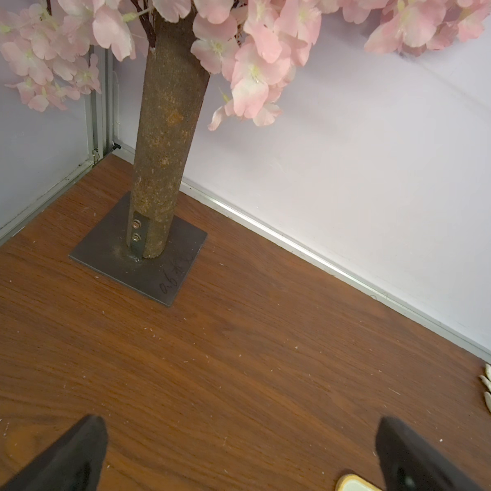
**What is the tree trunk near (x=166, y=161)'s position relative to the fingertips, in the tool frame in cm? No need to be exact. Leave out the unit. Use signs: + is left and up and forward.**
7, 5, 22

